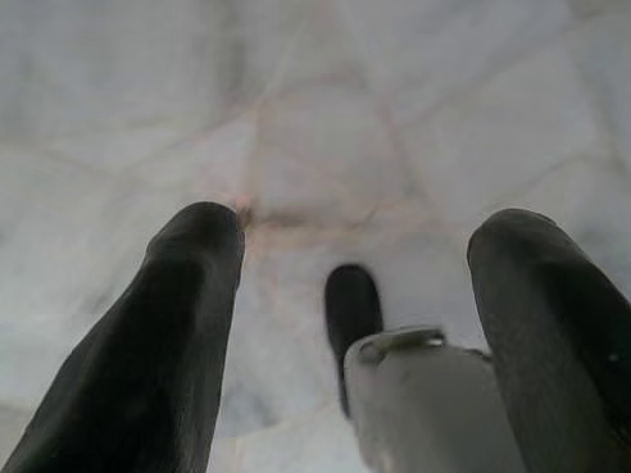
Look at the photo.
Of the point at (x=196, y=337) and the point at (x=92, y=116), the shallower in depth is the point at (x=196, y=337).
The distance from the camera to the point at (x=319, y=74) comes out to 26.3 in.
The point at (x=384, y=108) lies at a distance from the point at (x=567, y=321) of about 24.7 in.
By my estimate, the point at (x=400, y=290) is 26.1 in from the camera.
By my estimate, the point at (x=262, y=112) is 26.3 in from the camera.
